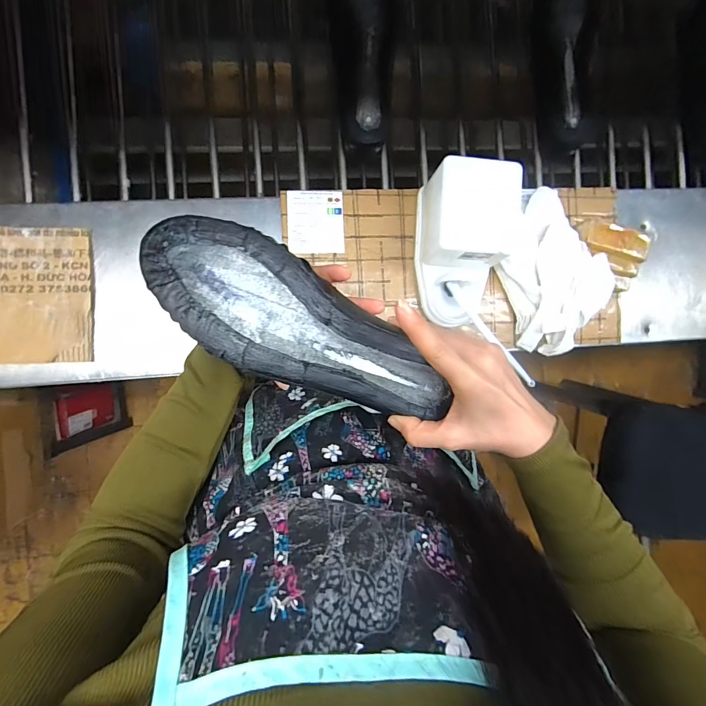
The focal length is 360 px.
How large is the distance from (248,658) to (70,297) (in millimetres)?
507

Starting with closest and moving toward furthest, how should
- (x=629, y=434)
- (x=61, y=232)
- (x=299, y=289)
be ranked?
1. (x=299, y=289)
2. (x=61, y=232)
3. (x=629, y=434)

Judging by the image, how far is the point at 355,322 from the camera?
28.4 cm

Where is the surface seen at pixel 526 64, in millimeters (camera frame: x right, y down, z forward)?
(275, -457, 575)

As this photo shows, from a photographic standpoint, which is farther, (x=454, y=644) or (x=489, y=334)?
(x=489, y=334)

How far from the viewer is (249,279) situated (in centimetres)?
26.9

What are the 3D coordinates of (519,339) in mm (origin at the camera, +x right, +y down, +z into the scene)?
(244, -20, 533)

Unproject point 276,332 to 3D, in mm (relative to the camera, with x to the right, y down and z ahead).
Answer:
(-57, -16, 269)

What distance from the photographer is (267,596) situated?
0.520 feet

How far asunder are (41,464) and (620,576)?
1.068 m

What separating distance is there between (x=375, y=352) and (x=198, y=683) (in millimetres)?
209

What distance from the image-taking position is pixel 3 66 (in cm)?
51.7

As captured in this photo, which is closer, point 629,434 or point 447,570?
point 447,570

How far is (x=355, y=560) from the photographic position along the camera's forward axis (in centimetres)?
17.9

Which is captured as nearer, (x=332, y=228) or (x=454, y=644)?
(x=454, y=644)

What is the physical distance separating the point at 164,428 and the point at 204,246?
17.0cm

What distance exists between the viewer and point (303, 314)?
27.4cm

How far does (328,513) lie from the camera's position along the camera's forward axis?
206 mm

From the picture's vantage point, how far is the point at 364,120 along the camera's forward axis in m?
0.514

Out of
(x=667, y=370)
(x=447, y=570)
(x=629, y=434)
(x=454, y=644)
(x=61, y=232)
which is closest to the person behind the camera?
(x=454, y=644)

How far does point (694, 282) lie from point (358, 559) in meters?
0.715

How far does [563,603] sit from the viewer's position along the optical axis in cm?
18.0

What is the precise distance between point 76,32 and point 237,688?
98.8 centimetres
